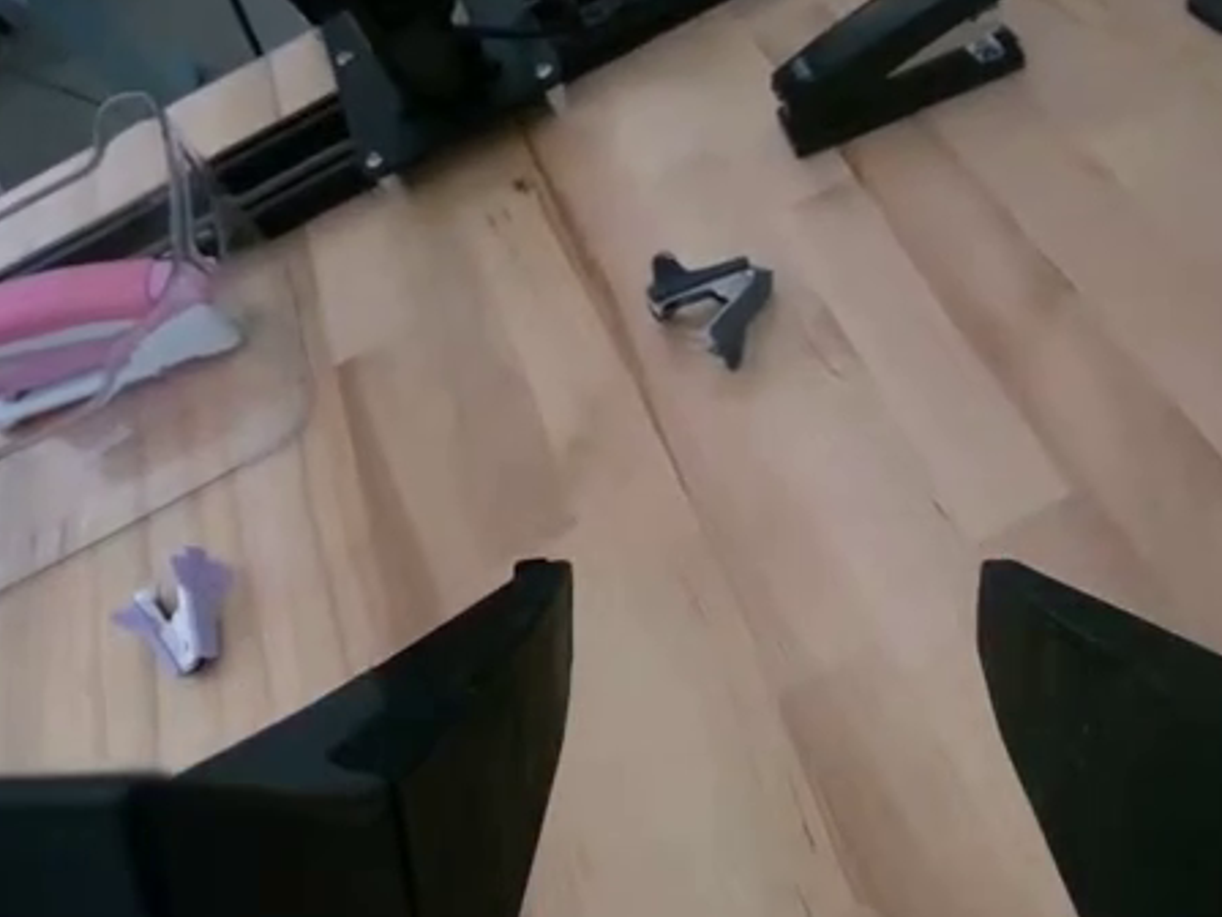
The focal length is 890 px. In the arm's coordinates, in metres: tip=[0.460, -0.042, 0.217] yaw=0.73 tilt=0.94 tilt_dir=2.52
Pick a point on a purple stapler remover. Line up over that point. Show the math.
Purple stapler remover: pixel (184, 634)
Spot straight below the gripper: (930, 854)
Offset right in the picture ≈ -0.311 m
Offset up in the picture ≈ 0.100 m
Picture right, in the arm's axes = (cos(yaw), sin(yaw)) = (cos(0.73), sin(0.73)) = (0.745, 0.667)
Picture up, in the arm's axes = (-sin(yaw), cos(yaw)) = (-0.667, 0.745)
Move = offset right · picture right + offset up · picture up = -0.311 · (0.745, 0.667) + 0.100 · (-0.667, 0.745) = (-0.298, -0.133) m
New position = tip + move = (0.460, -0.042) + (-0.298, -0.133) = (0.162, -0.175) m
Distance to move = √((-0.298)² + (-0.133)²) = 0.326 m
Already lined up (within 0.02 m)? 0.326 ≥ 0.02, so no
